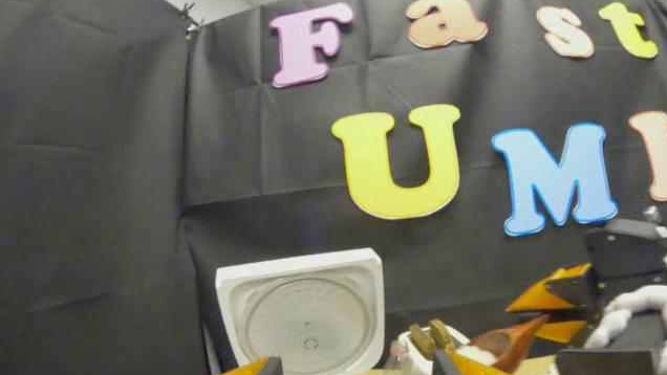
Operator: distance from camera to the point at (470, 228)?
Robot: ~86.1 centimetres
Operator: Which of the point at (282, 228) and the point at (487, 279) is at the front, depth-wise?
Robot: the point at (487, 279)
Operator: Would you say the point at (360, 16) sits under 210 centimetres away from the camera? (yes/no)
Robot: yes
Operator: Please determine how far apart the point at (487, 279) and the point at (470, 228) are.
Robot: ~17.0 centimetres
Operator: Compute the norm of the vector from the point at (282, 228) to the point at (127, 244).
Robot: ~46.6 centimetres
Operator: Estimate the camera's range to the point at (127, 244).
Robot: ~79.8 centimetres
